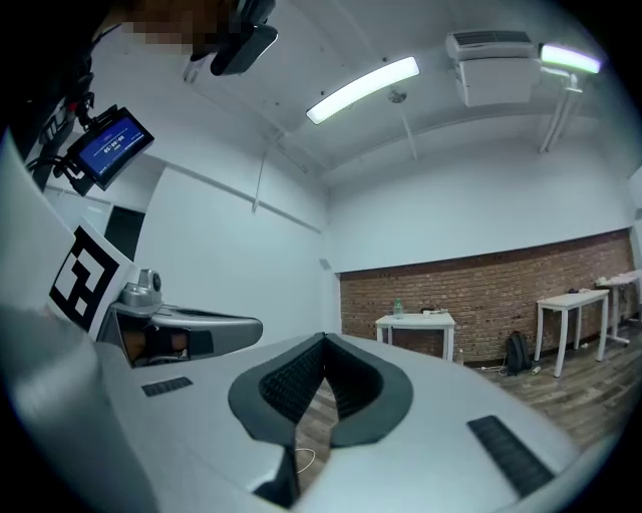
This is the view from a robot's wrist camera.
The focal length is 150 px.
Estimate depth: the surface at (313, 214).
approx. 2.48 meters

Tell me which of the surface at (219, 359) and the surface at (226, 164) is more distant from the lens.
the surface at (226, 164)

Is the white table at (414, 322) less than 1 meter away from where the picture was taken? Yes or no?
no

